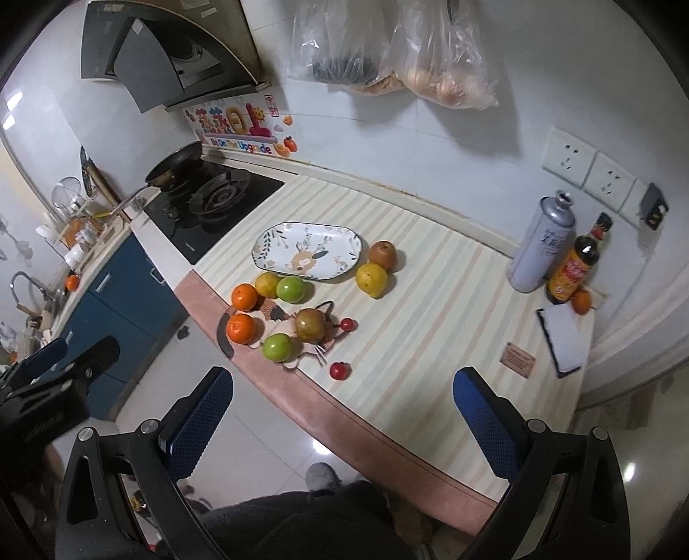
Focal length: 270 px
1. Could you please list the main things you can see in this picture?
Fruit, patterned plate, bottles, hob, pan, wall sockets, hanging bags
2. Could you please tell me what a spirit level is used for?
A spirit level is used to check whether a surface is perfectly horizontal or vertical.
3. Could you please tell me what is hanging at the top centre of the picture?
Clear plastic bags with items inside
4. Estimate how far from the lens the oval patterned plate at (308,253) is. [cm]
62.8 cm
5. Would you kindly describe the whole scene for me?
This is a kitchen with a pale striped counter holding assorted fruit, a patterned plate and a couple of bottles. A black hob with a pan sits to the left under a range hood, and blue cabinets are further left. Black gripper parts show along the lower edge, with a person's legs and foot below the counter.
